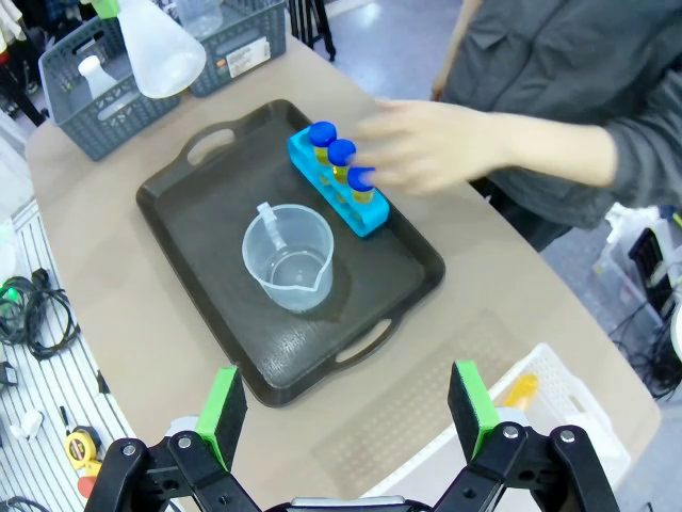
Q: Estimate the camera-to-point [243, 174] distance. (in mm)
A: roughly 562 millimetres
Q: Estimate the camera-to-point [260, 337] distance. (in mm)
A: roughly 474 millimetres
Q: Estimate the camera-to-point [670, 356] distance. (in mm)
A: roughly 1151 millimetres
